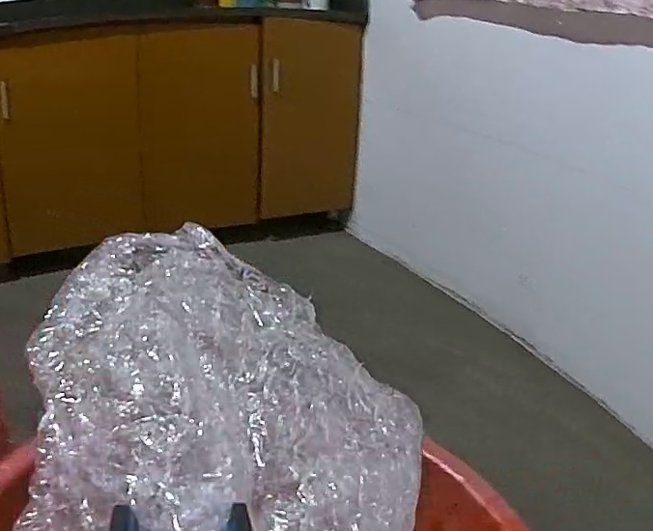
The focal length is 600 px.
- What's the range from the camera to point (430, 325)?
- 154.4 cm.
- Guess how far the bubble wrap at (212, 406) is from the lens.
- Estimated at 14.2 cm.
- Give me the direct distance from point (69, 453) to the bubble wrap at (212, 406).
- About 3.8 cm apart.
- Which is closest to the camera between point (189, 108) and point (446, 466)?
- Point (446, 466) is closer to the camera.
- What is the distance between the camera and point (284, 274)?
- That's 174.8 cm.
